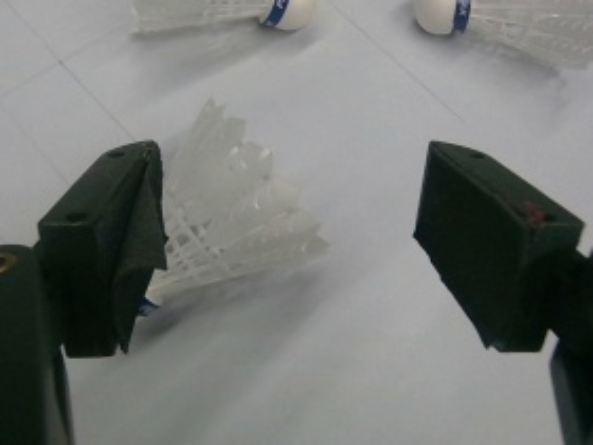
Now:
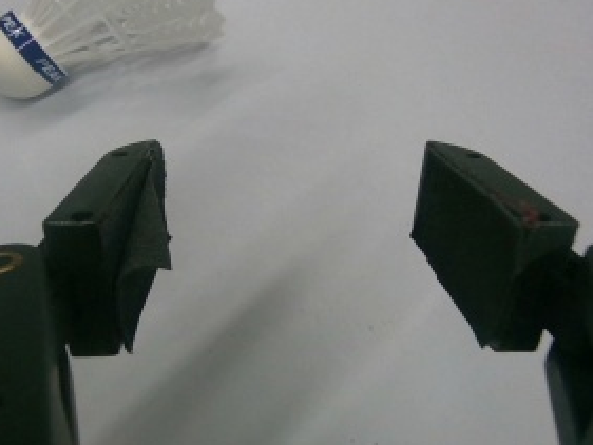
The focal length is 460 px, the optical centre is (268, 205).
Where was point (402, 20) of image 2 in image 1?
hidden
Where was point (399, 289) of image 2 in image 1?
out of view
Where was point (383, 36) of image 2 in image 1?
hidden
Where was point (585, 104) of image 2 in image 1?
out of view
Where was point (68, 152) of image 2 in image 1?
[164, 380]
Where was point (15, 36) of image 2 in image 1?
hidden
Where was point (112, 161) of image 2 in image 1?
on the gripper
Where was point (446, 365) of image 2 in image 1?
out of view
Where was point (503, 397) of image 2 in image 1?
out of view
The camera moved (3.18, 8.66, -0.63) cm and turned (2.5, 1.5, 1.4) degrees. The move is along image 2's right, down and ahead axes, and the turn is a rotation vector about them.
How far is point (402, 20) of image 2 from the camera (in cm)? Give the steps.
In image 1: hidden, so can't triangulate
Estimated depth ≈ 20.9 cm
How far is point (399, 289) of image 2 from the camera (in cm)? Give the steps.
In image 1: out of view, so can't triangulate
Estimated depth ≈ 15.6 cm
